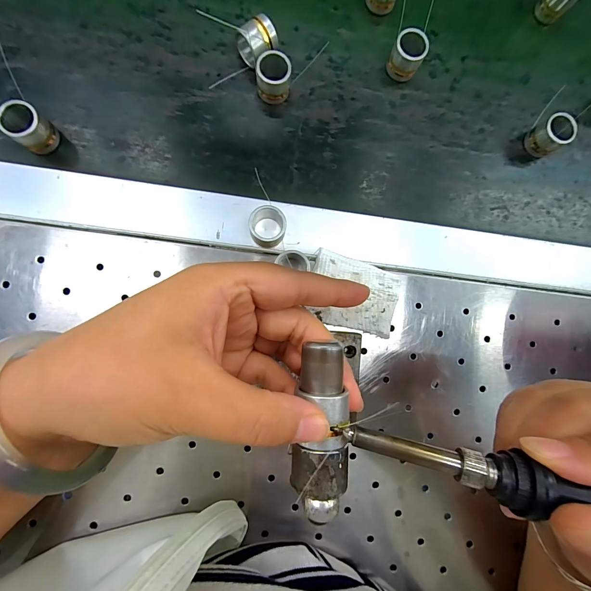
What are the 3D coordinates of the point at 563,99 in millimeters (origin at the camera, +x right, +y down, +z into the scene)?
(226, -166, 256)

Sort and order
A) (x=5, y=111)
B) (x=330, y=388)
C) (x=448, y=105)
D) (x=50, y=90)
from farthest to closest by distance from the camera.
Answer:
(x=448, y=105)
(x=50, y=90)
(x=5, y=111)
(x=330, y=388)

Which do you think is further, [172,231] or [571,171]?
[571,171]

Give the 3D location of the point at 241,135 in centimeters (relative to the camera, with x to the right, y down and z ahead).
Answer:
(-4.2, -12.4, 23.6)

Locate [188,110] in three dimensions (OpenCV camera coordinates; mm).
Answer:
(-82, -142, 234)

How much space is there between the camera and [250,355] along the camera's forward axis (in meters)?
0.17

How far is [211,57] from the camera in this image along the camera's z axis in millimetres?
237

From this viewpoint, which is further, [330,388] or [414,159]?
[414,159]

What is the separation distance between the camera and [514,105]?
258 millimetres

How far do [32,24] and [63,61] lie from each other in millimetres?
37

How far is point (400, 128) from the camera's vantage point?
0.25m

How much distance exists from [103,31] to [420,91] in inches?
9.94

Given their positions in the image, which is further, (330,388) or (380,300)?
(380,300)

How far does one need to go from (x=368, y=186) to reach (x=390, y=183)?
1.8 cm

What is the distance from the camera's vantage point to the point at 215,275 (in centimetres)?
12.8

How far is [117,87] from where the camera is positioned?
229mm

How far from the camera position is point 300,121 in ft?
0.79

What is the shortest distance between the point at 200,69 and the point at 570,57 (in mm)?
322

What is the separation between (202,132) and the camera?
0.768 feet

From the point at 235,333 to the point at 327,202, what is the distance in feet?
0.46

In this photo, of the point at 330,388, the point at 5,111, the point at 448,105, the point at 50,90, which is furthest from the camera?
the point at 448,105

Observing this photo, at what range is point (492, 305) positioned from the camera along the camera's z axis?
0.24 m

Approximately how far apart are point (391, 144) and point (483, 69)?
107 mm
